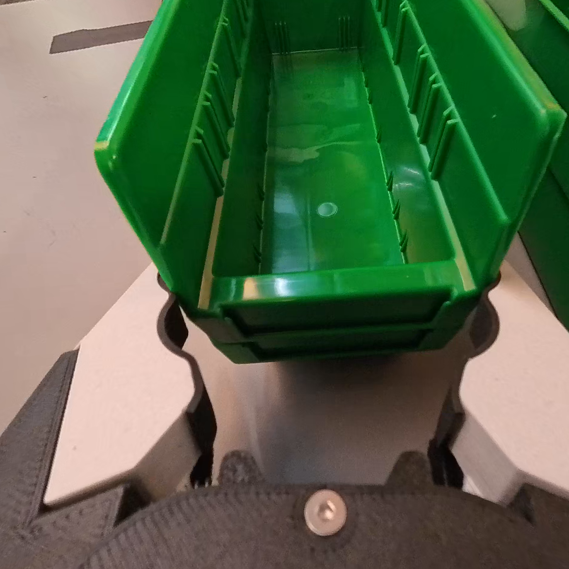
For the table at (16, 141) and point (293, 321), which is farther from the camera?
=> The table at (16, 141) lies farther out.
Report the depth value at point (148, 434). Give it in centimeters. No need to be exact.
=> Maybe 7 cm.
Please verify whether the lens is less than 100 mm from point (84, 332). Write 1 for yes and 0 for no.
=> 0
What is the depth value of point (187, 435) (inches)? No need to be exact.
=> 3 in.
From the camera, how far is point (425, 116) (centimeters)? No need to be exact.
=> Somewhere near 13 cm.
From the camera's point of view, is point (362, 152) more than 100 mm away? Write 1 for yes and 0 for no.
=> 1
